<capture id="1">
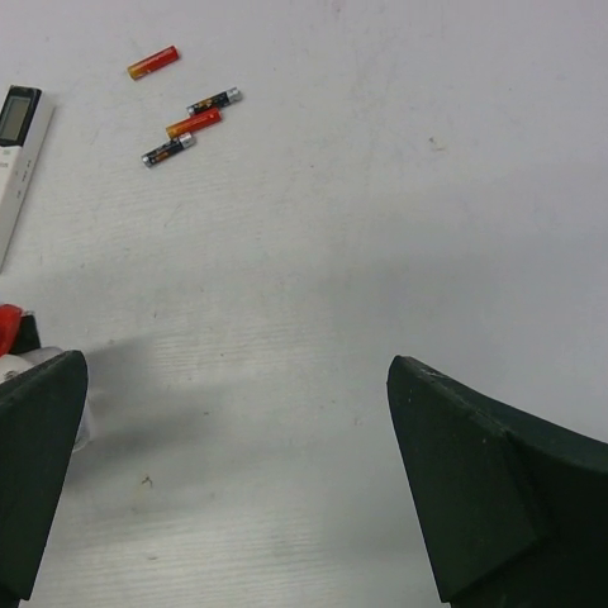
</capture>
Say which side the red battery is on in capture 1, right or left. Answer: Left
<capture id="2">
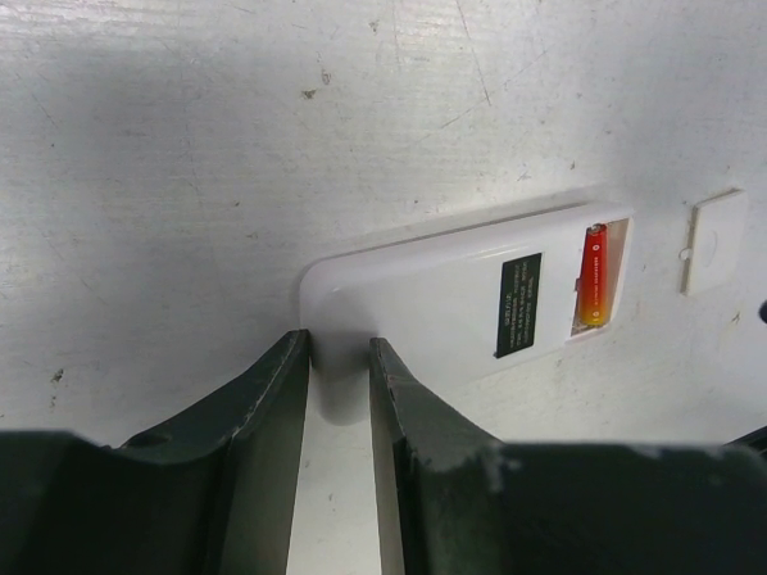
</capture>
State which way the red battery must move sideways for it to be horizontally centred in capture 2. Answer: Left
